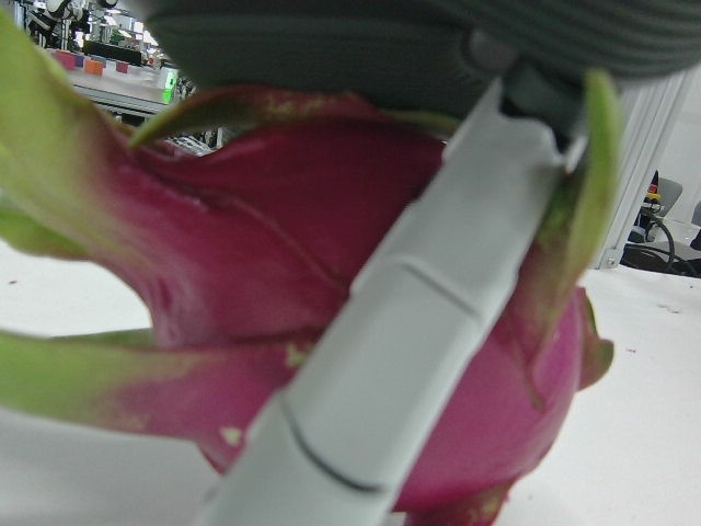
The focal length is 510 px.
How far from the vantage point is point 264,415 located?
68 mm

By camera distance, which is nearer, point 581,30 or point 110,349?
point 581,30

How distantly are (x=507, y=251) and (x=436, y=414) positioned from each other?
24mm

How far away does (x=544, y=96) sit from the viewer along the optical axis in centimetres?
7.2

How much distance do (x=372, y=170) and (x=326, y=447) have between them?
0.158 ft

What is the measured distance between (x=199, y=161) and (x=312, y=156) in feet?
0.065

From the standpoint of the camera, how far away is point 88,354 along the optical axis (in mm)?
93

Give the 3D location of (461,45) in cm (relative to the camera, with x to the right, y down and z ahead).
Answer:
(1.8, -3.4, 8.1)

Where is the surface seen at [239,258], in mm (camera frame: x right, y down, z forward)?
(-19, 0, 85)

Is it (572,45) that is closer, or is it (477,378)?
(572,45)

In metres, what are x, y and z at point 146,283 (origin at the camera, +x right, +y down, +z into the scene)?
(-0.038, 0.004, 0.093)

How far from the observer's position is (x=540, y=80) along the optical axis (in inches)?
2.81

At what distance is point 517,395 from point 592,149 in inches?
1.86

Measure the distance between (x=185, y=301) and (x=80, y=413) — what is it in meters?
0.029

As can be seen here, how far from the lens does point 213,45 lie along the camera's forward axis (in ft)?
0.286

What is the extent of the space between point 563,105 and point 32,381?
0.102 m

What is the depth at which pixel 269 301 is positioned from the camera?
8.7 cm

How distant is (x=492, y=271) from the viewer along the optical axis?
0.068 metres

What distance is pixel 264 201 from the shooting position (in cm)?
8.7

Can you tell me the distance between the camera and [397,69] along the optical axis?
86 millimetres

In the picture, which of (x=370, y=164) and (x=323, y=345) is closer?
(x=323, y=345)
